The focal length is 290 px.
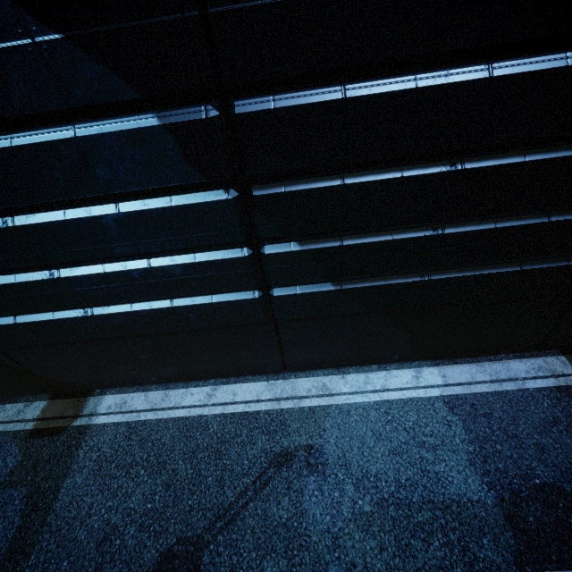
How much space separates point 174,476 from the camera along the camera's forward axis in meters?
5.86

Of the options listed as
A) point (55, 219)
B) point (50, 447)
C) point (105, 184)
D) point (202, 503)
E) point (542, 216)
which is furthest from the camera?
point (50, 447)

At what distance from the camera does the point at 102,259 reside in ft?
15.2

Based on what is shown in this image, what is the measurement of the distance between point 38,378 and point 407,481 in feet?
28.4

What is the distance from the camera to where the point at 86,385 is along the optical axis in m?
7.34

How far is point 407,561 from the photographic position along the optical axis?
15.0 feet

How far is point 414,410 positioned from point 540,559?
2.62 m

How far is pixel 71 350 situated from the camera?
6.29 meters

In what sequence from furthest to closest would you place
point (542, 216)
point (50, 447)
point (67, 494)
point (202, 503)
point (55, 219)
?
point (50, 447) → point (67, 494) → point (202, 503) → point (542, 216) → point (55, 219)

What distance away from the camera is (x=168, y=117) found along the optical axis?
3.13 metres

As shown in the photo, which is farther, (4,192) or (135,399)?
(135,399)

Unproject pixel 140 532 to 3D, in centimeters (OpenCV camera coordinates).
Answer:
(-267, 453, 526)

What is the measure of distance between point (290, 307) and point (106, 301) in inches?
126

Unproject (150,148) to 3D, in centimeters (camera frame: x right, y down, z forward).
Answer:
(-156, -159, 330)

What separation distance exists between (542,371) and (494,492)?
3.10m

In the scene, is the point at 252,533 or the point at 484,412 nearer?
the point at 252,533

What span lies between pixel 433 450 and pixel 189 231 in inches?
240

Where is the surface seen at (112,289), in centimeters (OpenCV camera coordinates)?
(-291, 5, 479)

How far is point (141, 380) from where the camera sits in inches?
285

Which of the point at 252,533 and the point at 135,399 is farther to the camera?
the point at 135,399

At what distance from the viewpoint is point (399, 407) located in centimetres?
631

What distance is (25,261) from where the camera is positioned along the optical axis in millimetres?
4344

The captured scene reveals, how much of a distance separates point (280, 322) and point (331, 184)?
306cm
